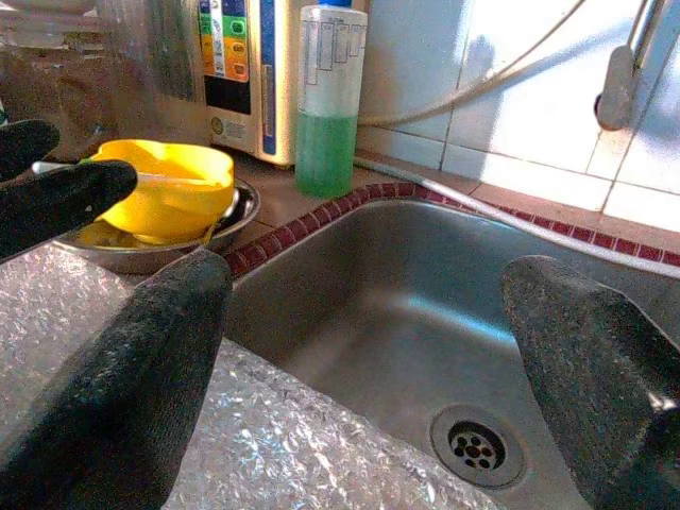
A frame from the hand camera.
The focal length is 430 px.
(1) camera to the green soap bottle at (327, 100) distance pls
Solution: That's 39.3 centimeters.
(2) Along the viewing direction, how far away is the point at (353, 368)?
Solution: Approximately 44.4 centimeters.
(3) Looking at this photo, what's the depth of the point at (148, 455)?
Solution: Maybe 6.2 centimeters.
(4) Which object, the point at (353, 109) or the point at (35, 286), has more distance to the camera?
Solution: It's the point at (353, 109).
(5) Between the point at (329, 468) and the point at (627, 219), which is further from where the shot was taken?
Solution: The point at (627, 219) is the farther one.
